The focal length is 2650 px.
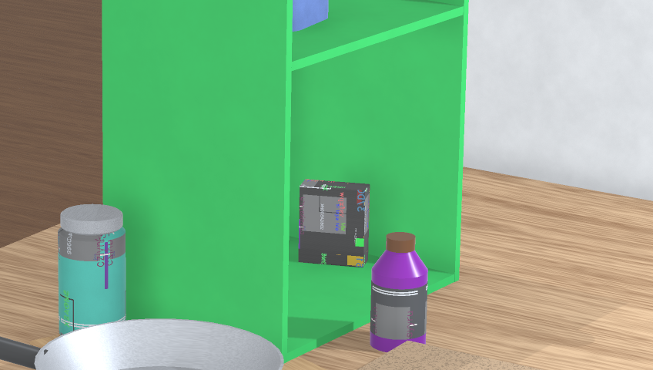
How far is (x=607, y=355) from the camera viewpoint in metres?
2.719

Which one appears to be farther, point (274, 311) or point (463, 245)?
point (463, 245)

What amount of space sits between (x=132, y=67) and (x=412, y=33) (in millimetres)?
353

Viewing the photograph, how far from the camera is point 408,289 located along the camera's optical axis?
2.695 metres

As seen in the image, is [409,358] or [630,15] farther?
[630,15]

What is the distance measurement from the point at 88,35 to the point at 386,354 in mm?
4737

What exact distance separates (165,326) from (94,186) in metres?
3.266

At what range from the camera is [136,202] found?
8.976 ft

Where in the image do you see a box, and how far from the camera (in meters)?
(333, 223), 2.939 meters

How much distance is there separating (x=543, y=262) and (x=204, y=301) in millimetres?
476

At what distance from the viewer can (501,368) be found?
261.5 centimetres

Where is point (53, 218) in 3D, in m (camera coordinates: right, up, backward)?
(-0.584, -0.072, -5.668)

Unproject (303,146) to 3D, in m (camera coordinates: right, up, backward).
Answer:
(-0.026, 0.044, -3.012)

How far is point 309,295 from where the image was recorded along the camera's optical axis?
2852mm

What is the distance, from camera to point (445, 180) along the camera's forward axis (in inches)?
114.59

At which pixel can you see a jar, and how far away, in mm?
(91, 267), 2686 mm

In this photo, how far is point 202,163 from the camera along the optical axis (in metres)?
2.674

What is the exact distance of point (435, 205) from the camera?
2.926m
